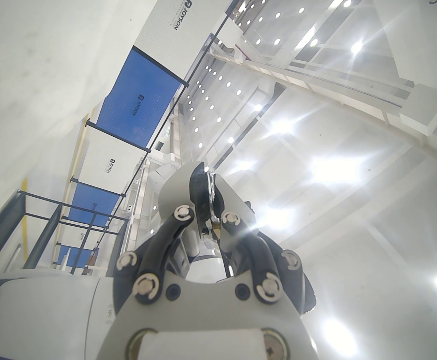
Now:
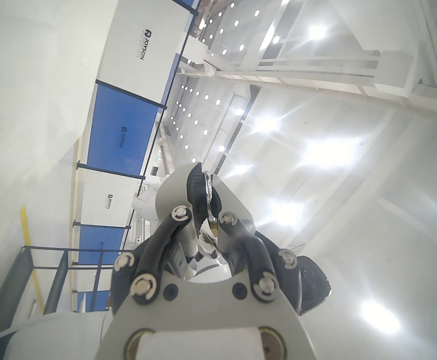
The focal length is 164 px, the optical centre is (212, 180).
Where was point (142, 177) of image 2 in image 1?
[148, 150]
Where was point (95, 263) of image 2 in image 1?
[85, 222]
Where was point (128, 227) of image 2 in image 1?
[123, 195]
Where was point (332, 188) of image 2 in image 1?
[329, 205]
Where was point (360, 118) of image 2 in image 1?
[376, 144]
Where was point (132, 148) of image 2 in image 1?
[144, 118]
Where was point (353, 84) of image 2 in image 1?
[379, 108]
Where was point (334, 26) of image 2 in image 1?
[375, 45]
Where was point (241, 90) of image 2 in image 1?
[265, 86]
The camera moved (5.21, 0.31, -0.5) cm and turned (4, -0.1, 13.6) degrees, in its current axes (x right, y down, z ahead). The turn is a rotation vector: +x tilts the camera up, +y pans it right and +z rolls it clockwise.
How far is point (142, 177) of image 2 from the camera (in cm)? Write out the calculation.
In image 1: (148, 150)
Lens distortion: small
With the camera's turn undone = (148, 150) rotated by (-4, 0.1, -13.6) degrees = (145, 177)
Disparity in x = 145 - 142 = 3 px, too small to triangulate
Depth: about 335.6 cm
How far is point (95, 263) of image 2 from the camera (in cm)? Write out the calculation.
In image 1: (85, 222)
Lens distortion: too large to triangulate
Depth: about 440.3 cm
